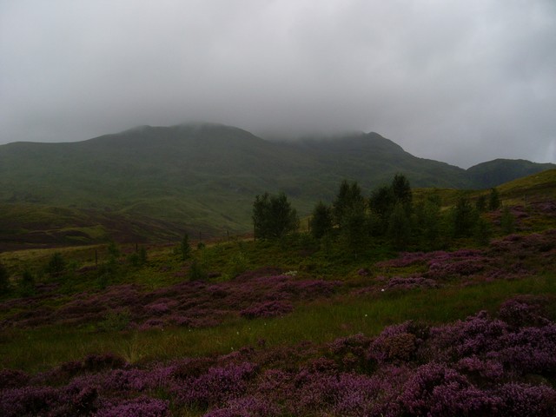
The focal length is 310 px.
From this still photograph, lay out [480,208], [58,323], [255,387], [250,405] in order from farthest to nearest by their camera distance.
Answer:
[480,208], [58,323], [255,387], [250,405]

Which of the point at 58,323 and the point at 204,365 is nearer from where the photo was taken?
the point at 204,365

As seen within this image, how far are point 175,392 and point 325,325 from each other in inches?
243

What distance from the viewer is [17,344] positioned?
1552 cm

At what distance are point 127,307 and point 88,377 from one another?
62.2ft

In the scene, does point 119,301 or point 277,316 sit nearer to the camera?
point 277,316

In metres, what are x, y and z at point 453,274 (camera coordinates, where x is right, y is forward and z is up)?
(11.45, 19.95, -4.33)

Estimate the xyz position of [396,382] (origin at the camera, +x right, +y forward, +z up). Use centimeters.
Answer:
(222, 575, -327)

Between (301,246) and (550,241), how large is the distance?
3112 cm

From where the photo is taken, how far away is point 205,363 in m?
8.39

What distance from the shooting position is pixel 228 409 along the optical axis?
545cm

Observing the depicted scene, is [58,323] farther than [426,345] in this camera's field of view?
Yes

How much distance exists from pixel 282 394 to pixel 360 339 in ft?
10.7

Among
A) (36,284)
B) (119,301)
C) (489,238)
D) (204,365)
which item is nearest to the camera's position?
(204,365)

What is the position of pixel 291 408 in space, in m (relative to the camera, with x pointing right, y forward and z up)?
(0.24, 5.36, -3.50)

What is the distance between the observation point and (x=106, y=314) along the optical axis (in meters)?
22.5

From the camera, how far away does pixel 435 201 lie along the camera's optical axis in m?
63.0

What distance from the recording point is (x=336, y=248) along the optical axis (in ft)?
146

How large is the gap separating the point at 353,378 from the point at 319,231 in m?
46.5

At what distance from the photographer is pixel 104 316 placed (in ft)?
73.2

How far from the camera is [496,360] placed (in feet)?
18.9

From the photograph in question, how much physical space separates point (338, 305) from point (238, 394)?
985cm

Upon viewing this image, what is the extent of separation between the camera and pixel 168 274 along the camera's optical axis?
45.3 metres
